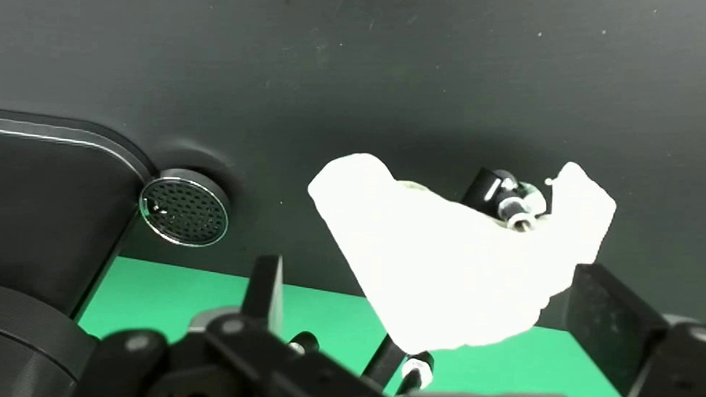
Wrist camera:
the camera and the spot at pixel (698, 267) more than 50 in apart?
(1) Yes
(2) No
(2)
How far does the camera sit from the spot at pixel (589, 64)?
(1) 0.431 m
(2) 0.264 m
(1)
